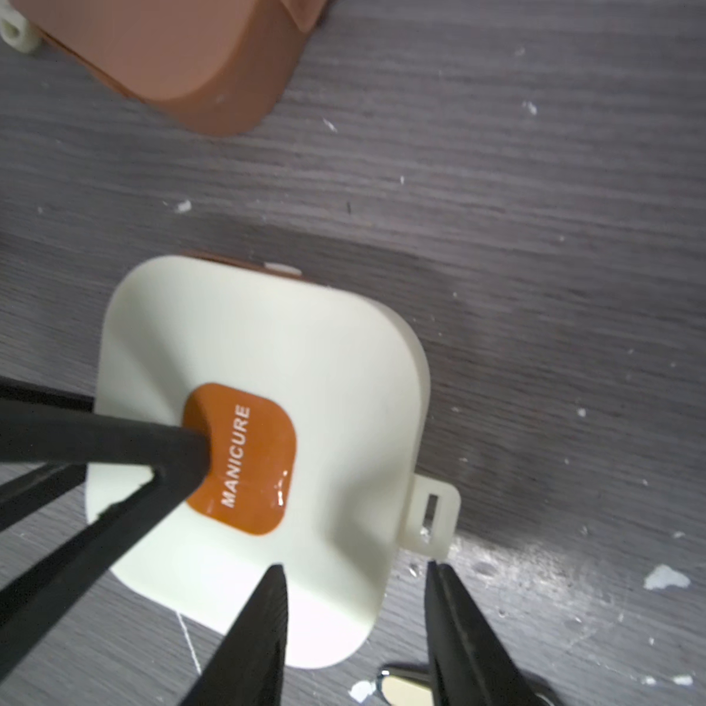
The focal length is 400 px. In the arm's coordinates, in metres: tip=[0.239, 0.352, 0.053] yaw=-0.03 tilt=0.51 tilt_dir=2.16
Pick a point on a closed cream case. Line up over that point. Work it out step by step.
Closed cream case: pixel (248, 330)
Spot straight below the gripper: (387, 555)
Offset right in the image ~ -0.041 m
Offset up in the image ~ 0.056 m
Image right, in the arm's axes = (cos(yaw), sin(yaw)) = (cos(-0.03), sin(-0.03)) = (1.000, -0.030)
Image up, in the arm's axes = (-sin(yaw), cos(yaw)) = (0.030, 1.000)
Move = offset right * image right + offset up * image up = -0.041 * (1.000, -0.030) + 0.056 * (0.030, 1.000) = (-0.039, 0.057) m
New position = tip + move = (0.239, 0.352) + (-0.039, 0.057) = (0.200, 0.409) m
Distance to move = sqrt((-0.039)**2 + 0.057**2) = 0.069 m
Lined up before the move (within 0.02 m)? 0.069 >= 0.02, so no
